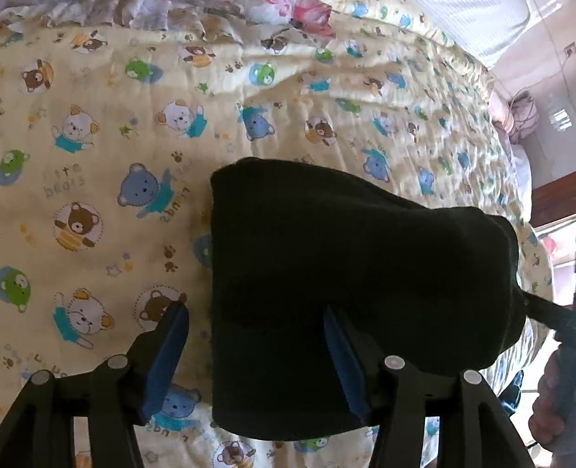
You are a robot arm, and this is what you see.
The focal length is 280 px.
Seen from the camera, the surface at 308,1 lies at a depth of two hundred fifty-four millimetres.
The z-distance from the camera to the surface at 307,98 is two hundred thirty-five millimetres.
Compared with the surface at 137,410, the surface at 253,182 is farther from the lens by ninety-seven millimetres.
The estimated depth of the surface at 81,59 from the camera is one hundred thirty-seven millimetres.
The surface at 297,168 has a depth from the camera of one hundred sixty-two millimetres.
The camera is separated from the surface at 132,209 by one hundred forty-eight millimetres.
